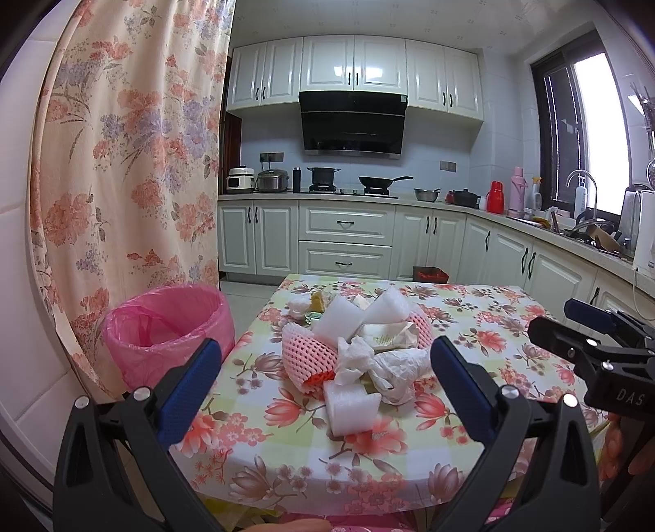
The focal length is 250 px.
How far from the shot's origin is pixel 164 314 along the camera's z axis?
0.462 m

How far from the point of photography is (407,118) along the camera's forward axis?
6.633 ft

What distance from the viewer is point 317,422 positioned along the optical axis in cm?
28.3

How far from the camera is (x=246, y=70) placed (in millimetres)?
1729

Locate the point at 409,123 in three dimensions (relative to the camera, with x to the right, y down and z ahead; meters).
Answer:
(0.795, -1.402, 2.038)

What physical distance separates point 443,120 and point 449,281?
1.484 metres

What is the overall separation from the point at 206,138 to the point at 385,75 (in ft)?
5.884

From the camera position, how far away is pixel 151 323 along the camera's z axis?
1.444 ft

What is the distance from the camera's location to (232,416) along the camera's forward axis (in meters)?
0.279

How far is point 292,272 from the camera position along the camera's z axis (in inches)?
82.41

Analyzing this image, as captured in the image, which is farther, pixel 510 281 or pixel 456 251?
pixel 456 251

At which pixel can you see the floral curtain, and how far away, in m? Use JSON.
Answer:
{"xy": [123, 172], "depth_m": 0.398}

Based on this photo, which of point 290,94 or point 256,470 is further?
point 290,94

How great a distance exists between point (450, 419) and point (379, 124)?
2.198 meters

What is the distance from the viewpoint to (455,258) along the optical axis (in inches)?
72.48

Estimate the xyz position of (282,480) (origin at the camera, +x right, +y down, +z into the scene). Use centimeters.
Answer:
(-4.8, 23.0, 20.1)

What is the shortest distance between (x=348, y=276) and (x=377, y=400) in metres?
1.782

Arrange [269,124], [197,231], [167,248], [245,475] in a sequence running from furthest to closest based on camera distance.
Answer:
1. [269,124]
2. [197,231]
3. [167,248]
4. [245,475]

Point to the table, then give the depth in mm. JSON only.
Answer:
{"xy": [491, 311], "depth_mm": 552}
